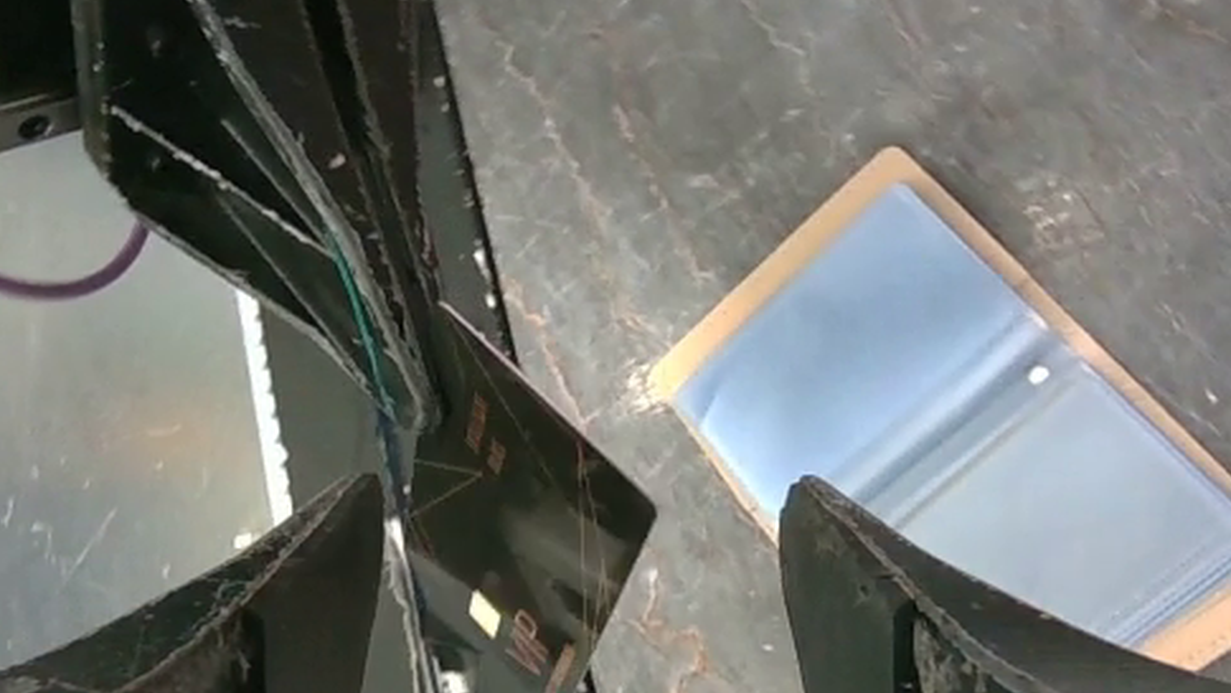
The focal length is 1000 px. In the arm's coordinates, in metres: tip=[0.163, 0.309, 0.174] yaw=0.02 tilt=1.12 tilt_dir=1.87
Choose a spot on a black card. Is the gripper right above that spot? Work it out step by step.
Black card: at (531, 521)
Going straight down, the gripper lands at: (645, 501)
Error right in the image ≈ -0.025 m
Error up in the image ≈ -0.003 m
Image right, in the arm's axes = (cos(yaw), sin(yaw)) = (cos(0.02), sin(0.02)) = (1.000, 0.020)
Image up, in the arm's axes = (-sin(yaw), cos(yaw)) = (-0.020, 1.000)
Move = error right × image right + error up × image up = -0.025 × (1.000, 0.020) + (-0.003) × (-0.020, 1.000) = (-0.025, -0.004) m
New position = tip + move = (0.163, 0.309) + (-0.025, -0.004) = (0.138, 0.305) m
Distance to move = √((-0.025)² + (-0.004)²) = 0.025 m
Lined up (within 0.02 m)? 0.025 ≥ 0.02, so no
